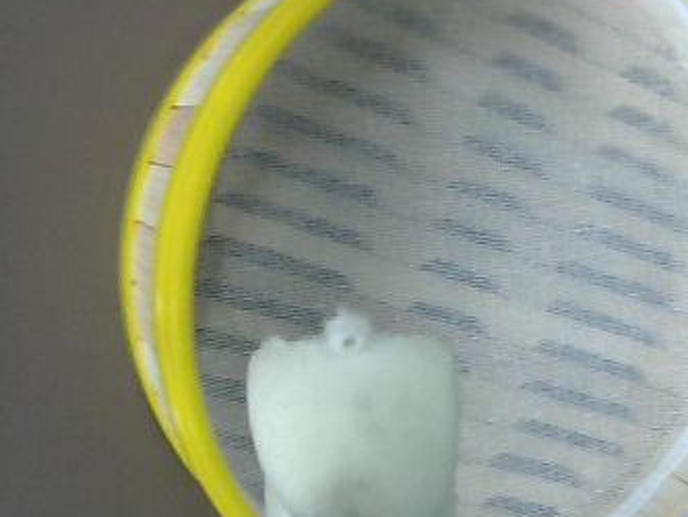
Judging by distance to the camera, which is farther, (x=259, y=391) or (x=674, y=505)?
(x=674, y=505)

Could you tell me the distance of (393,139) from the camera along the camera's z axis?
0.30 m

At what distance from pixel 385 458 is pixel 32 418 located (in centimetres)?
17.6

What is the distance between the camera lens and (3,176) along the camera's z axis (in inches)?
11.04

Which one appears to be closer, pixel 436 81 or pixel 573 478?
pixel 436 81

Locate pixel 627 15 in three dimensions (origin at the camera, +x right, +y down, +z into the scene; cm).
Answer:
(9.2, -7.9, 31.4)

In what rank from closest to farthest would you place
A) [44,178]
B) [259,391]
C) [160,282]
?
1. [259,391]
2. [160,282]
3. [44,178]

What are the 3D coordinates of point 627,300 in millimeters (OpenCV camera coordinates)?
(99, 15, 343)

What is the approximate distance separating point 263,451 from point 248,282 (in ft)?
0.45

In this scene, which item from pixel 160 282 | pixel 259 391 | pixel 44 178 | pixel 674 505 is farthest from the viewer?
pixel 674 505

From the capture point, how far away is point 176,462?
31.4cm

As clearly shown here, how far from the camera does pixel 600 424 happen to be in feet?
1.13

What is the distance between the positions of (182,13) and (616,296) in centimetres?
17.8

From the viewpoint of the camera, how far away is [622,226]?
13.31 inches

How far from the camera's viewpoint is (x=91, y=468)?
303 millimetres

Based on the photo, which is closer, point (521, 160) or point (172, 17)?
point (172, 17)

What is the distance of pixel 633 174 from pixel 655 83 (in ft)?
0.10

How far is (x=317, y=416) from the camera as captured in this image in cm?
15.3

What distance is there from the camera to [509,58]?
31.1 centimetres

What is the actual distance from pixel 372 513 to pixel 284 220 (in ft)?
0.51

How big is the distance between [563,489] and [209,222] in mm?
158

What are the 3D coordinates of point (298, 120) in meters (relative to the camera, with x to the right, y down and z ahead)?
(-0.014, -0.042, 0.290)

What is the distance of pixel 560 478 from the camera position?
0.34m
